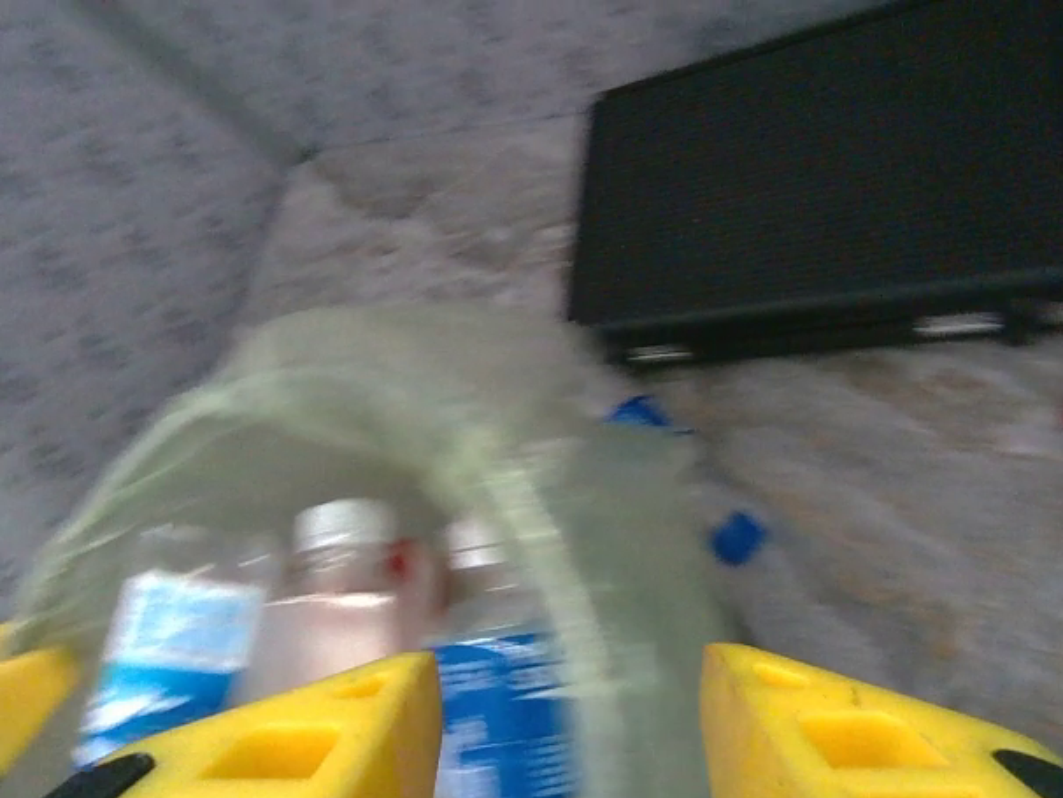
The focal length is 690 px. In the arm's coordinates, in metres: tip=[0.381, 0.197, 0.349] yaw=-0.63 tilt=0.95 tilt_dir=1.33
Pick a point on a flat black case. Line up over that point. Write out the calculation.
Flat black case: pixel (825, 176)
Where the gripper would land: (867, 701)
Offset right in the picture: about 0.038 m (measured parallel to the ground, though from here the point appears left of the landing spot)
Offset up in the picture: about 0.281 m
Picture right, in the arm's axes = (cos(yaw), sin(yaw)) = (cos(-0.63), sin(-0.63)) = (0.808, -0.589)
Picture up, in the arm's axes = (-sin(yaw), cos(yaw)) = (0.589, 0.808)
Move = offset right * picture right + offset up * picture up = 0.038 * (0.808, -0.589) + 0.281 * (0.589, 0.808) = (0.196, 0.205) m
Goal = tip + move = (0.381, 0.197) + (0.196, 0.205) = (0.577, 0.402) m
Distance to move = sqrt(0.196^2 + 0.205^2) = 0.284 m
Lined up before the move (within 0.02 m)? 0.284 >= 0.02, so no
